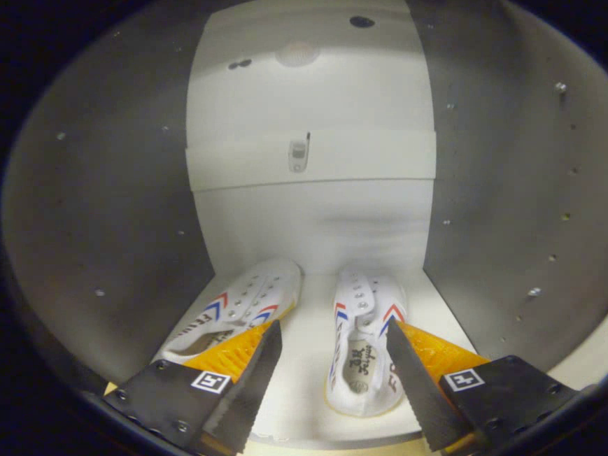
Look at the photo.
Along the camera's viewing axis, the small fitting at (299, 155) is 11.1 in out.
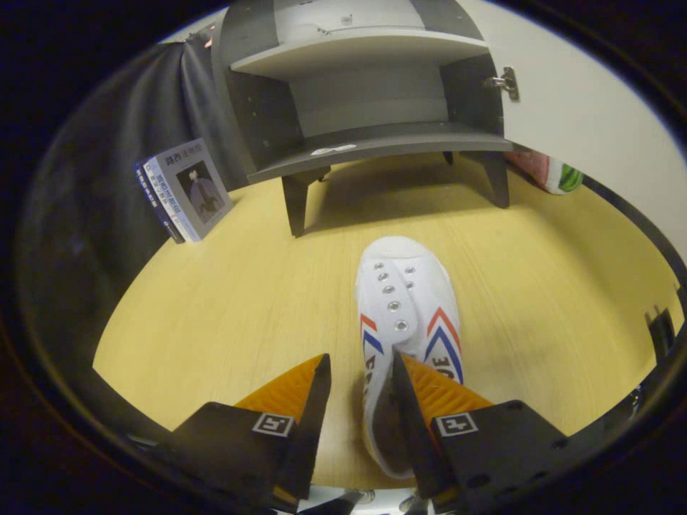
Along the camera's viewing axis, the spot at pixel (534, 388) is 4.5 in out.
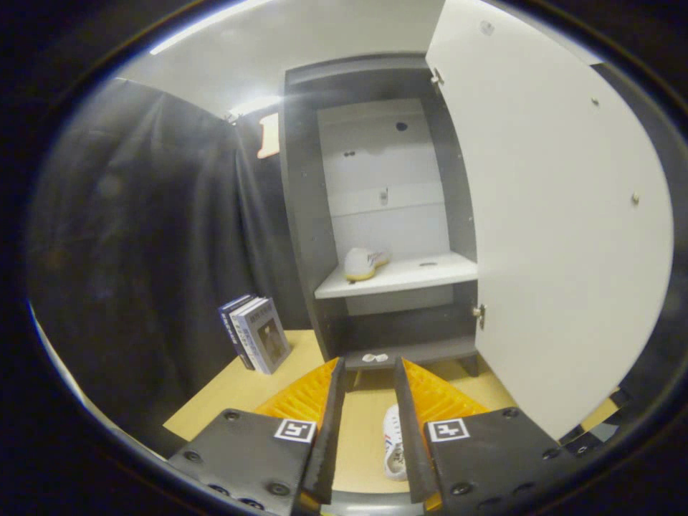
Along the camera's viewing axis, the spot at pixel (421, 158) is 8.8 in out.
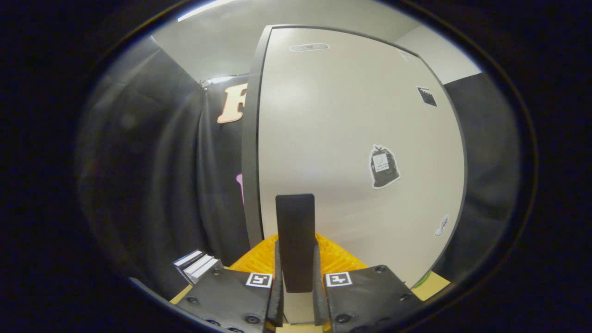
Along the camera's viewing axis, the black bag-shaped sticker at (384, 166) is 5.7 in out.
